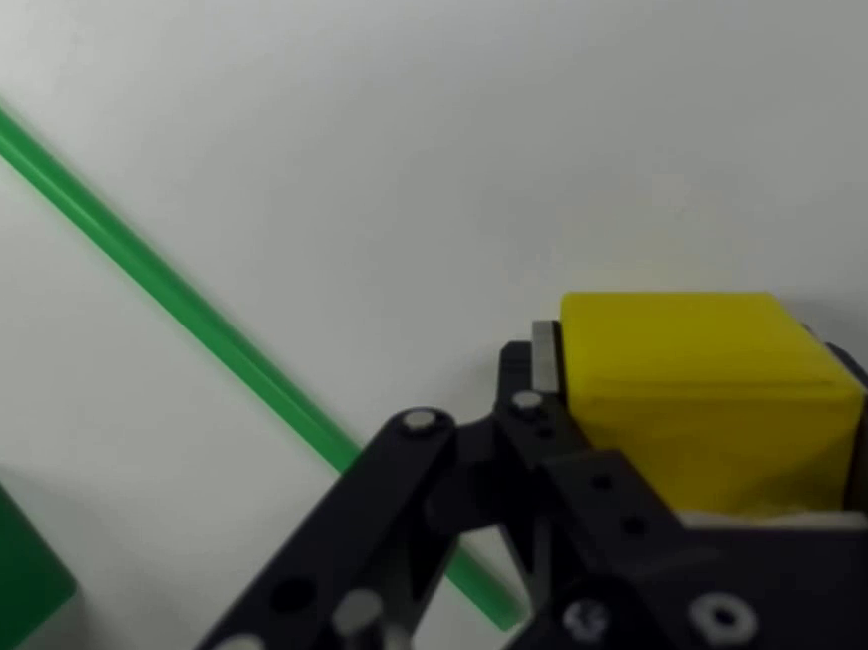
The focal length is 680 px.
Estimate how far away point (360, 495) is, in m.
0.10
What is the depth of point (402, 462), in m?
0.11
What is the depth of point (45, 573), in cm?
20.1
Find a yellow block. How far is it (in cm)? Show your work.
Location: (710, 437)
Opposite edges: (569, 405), (863, 405)
Size in pixels = 863 - 569 = 294 px
Physical size ≈ 5.3 cm
Depth = focal length · physical size / size in pixels = 680 · 5.3 / 294 = 12.3 cm
